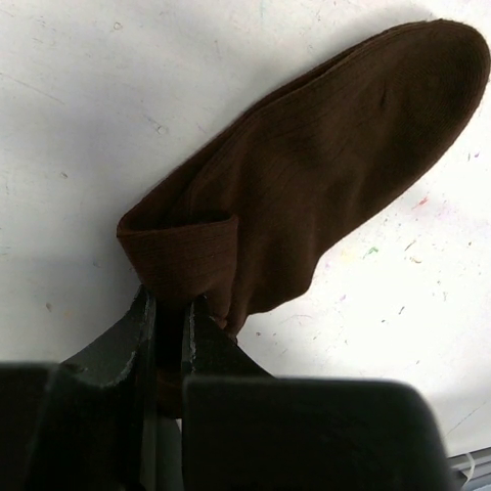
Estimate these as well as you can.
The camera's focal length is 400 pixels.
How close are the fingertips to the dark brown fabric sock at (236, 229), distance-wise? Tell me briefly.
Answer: The gap is 1.4 inches.
